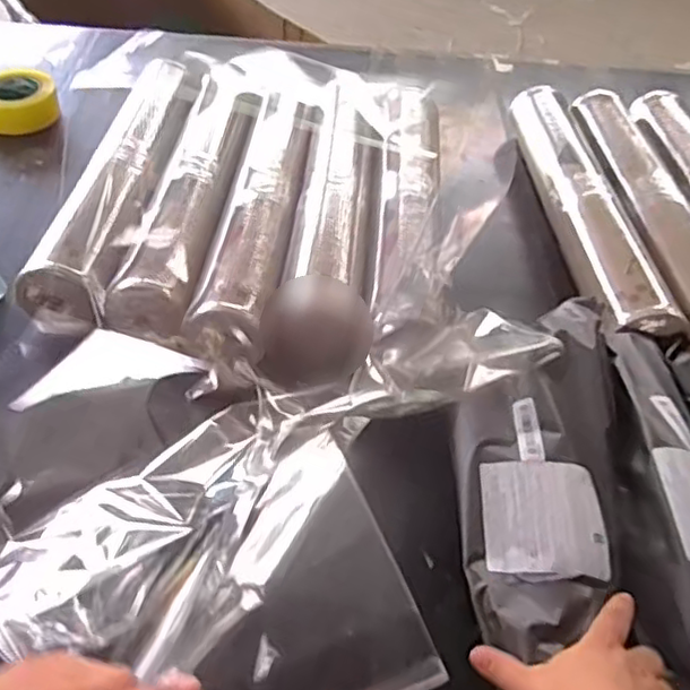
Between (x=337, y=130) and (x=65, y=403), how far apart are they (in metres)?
0.607

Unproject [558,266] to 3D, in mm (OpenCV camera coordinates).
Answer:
(278, -106, 997)

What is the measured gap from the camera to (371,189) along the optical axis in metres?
0.922

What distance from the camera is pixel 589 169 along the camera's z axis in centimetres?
99.1

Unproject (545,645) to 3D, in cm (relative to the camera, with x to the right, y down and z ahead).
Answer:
(14.6, 22.7, 55.7)

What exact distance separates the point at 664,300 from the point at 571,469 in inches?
10.61

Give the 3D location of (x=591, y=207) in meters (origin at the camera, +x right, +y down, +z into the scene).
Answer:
(0.308, -0.178, 0.963)

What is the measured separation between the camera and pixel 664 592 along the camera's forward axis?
619 mm

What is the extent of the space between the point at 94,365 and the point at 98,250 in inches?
10.11

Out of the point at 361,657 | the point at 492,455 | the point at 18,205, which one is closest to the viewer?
the point at 361,657

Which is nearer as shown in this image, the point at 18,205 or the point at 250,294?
the point at 250,294

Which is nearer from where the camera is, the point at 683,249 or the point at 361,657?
the point at 361,657

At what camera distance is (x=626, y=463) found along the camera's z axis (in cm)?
70.0

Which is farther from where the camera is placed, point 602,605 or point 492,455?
point 492,455

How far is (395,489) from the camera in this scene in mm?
697

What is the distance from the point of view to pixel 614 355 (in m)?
0.772

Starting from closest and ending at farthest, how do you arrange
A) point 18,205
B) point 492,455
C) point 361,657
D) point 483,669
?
1. point 361,657
2. point 483,669
3. point 492,455
4. point 18,205

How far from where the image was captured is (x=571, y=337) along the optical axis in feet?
2.487

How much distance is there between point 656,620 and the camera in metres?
0.613

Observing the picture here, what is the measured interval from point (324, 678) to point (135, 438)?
0.873 feet

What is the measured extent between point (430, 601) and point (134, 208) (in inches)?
22.03

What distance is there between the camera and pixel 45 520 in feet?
1.910

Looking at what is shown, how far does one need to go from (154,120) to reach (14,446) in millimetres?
578
